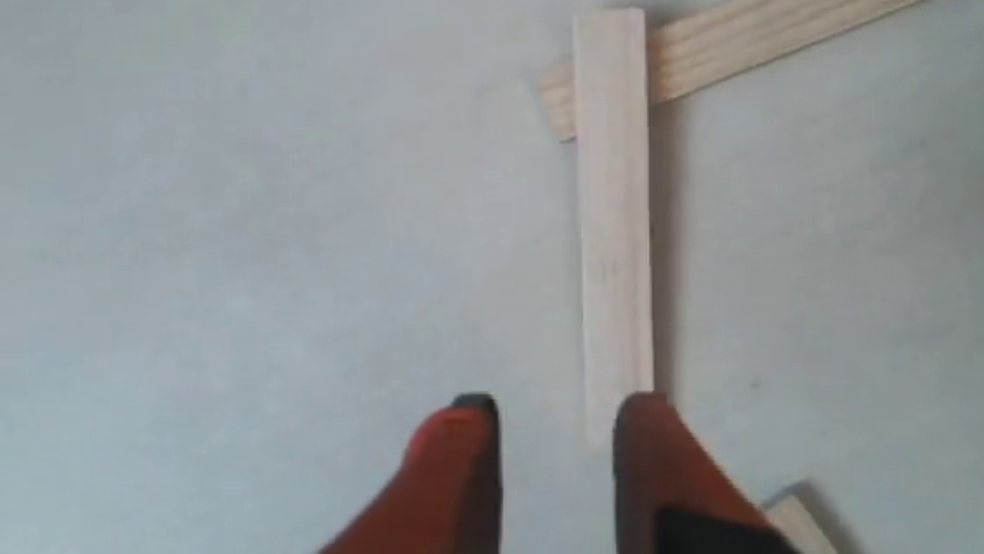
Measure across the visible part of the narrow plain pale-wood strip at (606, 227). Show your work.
Physical span ≈ 1.6 cm
Edge pixels: (582, 228), (648, 226)
Span in the image = √((648 − 582)² + (228 − 226)²) = 66 px
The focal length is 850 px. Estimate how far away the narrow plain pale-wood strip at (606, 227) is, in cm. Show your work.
Distance = focal length × physical span ÷ span in the image = 850 × 1.6 ÷ 66 = 20.6 cm
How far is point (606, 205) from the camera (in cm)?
20.4
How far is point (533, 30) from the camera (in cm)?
21.8
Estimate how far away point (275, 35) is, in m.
0.22
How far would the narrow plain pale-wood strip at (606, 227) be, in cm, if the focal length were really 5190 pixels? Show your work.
Distance = focal length × physical span ÷ span in the image = 5190 × 1.6 ÷ 66 = 125.8 cm
